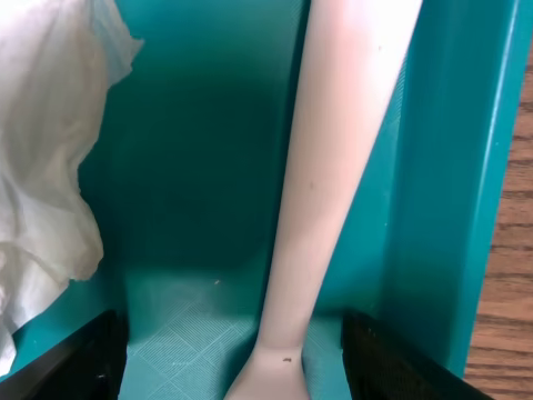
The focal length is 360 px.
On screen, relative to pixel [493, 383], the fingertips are higher.
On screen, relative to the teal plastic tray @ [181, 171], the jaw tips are lower.
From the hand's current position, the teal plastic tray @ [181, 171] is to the left.
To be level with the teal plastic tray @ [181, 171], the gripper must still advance 0.9 cm.
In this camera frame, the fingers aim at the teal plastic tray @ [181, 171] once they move up.
